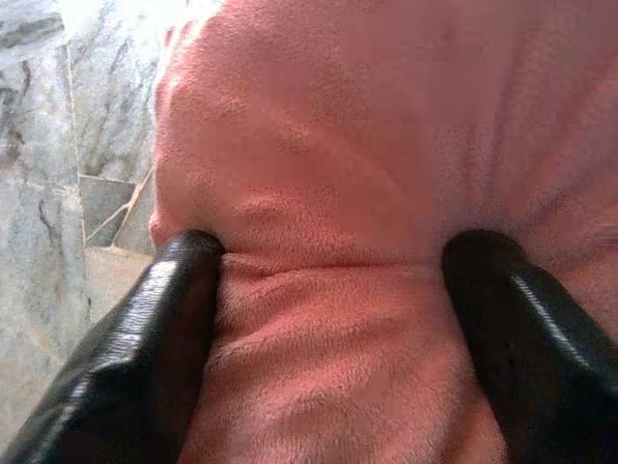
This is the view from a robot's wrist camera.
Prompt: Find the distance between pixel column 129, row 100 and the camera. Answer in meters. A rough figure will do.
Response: Approximately 0.62 m

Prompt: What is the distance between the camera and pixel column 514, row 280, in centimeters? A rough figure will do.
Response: Approximately 7 cm

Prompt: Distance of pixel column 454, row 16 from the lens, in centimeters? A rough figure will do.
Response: Approximately 8 cm

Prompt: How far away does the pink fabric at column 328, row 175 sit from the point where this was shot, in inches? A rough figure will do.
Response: Approximately 3 in

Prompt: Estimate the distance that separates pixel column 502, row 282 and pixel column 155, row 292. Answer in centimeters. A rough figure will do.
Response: Approximately 6 cm

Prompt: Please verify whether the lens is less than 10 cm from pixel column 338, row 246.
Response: Yes

